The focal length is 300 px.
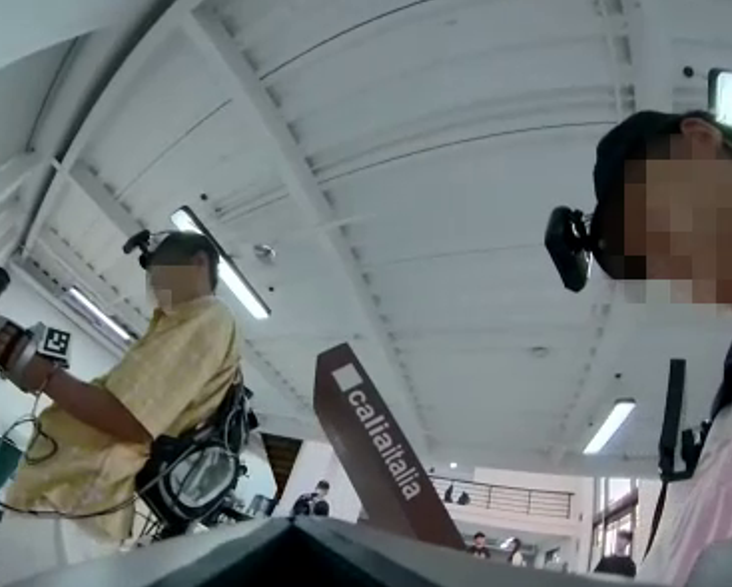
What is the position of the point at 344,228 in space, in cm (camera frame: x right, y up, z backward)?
(-13.8, 43.6, -206.1)

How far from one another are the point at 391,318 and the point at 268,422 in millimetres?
3552

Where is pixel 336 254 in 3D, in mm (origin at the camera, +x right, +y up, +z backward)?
(-189, 256, -1995)

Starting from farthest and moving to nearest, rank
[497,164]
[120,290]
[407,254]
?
[120,290], [407,254], [497,164]

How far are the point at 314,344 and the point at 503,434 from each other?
2.645 metres

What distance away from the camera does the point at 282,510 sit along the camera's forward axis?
374.5cm

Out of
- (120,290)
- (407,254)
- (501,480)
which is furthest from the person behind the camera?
(501,480)

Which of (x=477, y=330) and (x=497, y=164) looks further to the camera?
(x=477, y=330)

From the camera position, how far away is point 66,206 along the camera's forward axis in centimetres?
209.0

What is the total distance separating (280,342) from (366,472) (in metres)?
3.166

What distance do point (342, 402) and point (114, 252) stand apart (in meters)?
3.443

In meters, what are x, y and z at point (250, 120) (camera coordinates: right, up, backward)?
(-0.549, 0.931, -1.462)

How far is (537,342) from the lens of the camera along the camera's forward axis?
2.357 metres

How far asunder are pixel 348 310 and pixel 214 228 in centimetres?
129.8

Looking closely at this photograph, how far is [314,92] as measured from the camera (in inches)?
59.37

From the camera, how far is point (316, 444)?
15.076 ft

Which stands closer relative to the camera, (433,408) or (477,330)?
(477,330)

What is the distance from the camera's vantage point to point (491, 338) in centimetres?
246.6

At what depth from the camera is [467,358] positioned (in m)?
2.719

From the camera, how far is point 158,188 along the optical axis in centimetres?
200.3

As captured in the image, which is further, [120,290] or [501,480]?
[501,480]

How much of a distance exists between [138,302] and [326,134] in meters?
3.072

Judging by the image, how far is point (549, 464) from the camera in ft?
11.550
